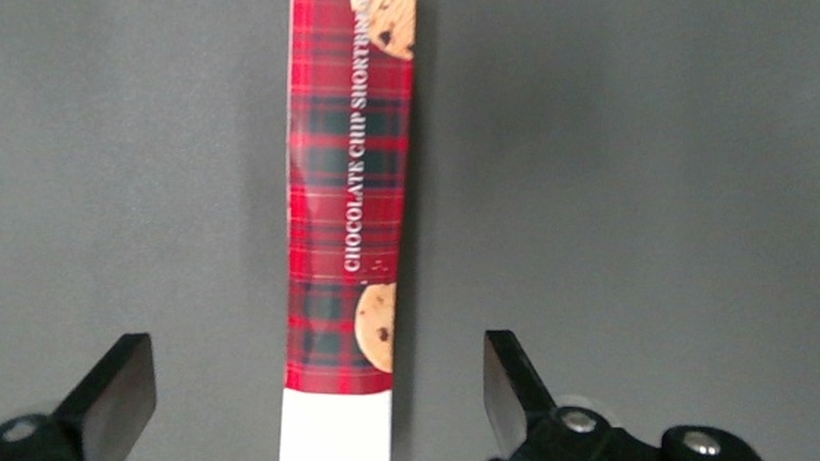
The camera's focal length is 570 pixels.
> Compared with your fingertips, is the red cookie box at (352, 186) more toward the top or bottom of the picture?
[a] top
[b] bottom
a
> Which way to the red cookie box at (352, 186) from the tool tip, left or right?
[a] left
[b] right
b
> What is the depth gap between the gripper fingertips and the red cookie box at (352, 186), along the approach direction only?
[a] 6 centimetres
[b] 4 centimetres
b
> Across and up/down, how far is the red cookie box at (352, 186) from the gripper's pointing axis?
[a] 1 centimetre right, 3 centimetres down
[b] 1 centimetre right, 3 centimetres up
b
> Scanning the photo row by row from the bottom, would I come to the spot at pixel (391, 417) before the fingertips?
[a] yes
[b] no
a
